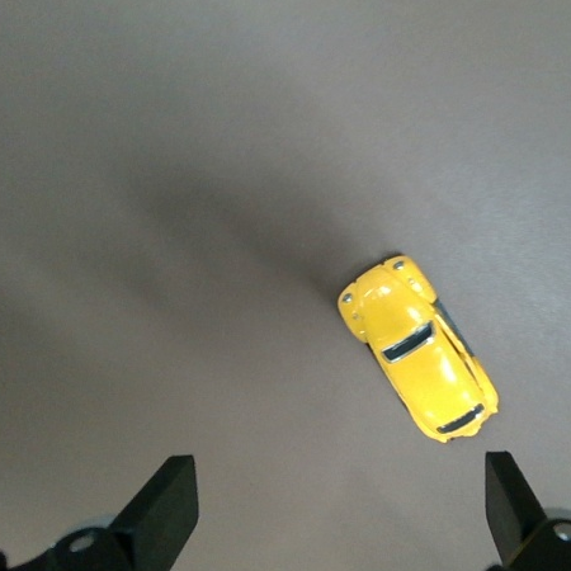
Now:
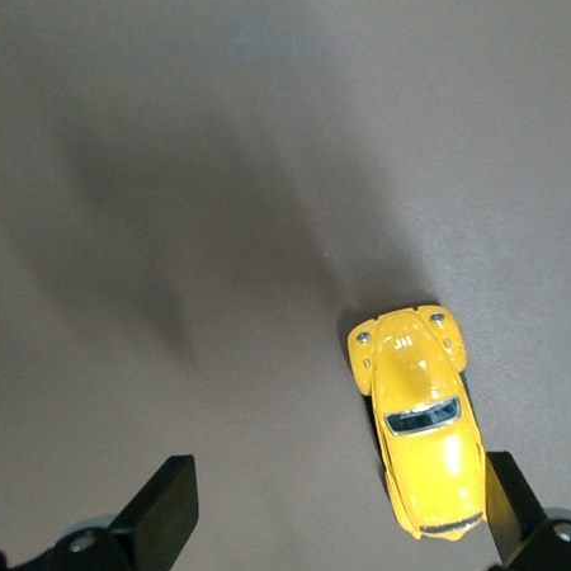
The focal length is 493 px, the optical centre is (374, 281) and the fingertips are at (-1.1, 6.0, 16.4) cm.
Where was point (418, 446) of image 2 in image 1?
[414, 366]
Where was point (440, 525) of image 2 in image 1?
[453, 423]
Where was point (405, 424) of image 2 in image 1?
[397, 352]
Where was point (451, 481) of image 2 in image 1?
[452, 388]
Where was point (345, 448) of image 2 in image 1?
[363, 389]
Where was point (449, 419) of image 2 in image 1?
[429, 337]
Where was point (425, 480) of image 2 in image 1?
[428, 391]
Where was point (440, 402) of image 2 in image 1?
[419, 328]
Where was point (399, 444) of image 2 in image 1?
[398, 370]
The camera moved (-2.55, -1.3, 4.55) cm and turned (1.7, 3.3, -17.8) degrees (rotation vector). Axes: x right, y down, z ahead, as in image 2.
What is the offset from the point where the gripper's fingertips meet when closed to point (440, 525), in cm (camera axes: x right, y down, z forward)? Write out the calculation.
Match in image 1: (453, 423)
Lens distortion: small
Corrected for the turn = (453, 423) rotated by (-1.7, -3.3, 17.8) degrees = (376, 451)
Parallax in y = 451 − 525 = -74 px
Pixels from centre = 451 − 281 = 170 px
Depth = (focal length × move down − pixels from centre × move ahead) ÷ parallax = (493 × (-1.3) − 170 × 4.55) ÷ (-74) = (-640.9 − 773.5) ÷ (-74) = -1414.4 ÷ (-74) = 19.1 cm
Right of the camera = (x − centre x) × depth ÷ focal length = (440 − 374) × 19.1 ÷ 493 = 2.6 cm
Down from the camera = (y − centre y) × depth ÷ focal length = (525 − 281) × 19.1 ÷ 493 = 9.5 cm
Offset = (right, down, depth) − fingertips = (2.6, 9.5, 19.1) − (-1.1, 6.0, 16.4) = (3.7, 3.5, 2.7) cm
Between the fingers? no
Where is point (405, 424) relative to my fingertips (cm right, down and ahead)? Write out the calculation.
Match in image 1: (397, 352)
Lens distortion: small
Corrected for the turn = (397, 352) rotated by (-1.7, -3.3, 17.8) degrees = (344, 366)
Parallax in x = 344 − 405 = -61 px
Pixels from centre = 344 − 374 = -30 px
Depth = (focal length × move right − pixels from centre × move ahead) ÷ parallax = (493 × (-2.55) − (-30) × 4.55) ÷ (-61) = (-1257.15 − (-136.5)) ÷ (-61) = -1120.65 ÷ (-61) = 18.4 cm
Right of the camera = (x − centre x) × depth ÷ focal length = (405 − 374) × 18.4 ÷ 493 = 1.2 cm
Down from the camera = (y − centre y) × depth ÷ focal length = (424 − 281) × 18.4 ÷ 493 = 5.3 cm
Offset = (right, down, depth) − fingertips = (1.2, 5.3, 18.4) − (-1.1, 6.0, 16.4) = (2.3, -0.7, 2.0) cm
Between the fingers? no
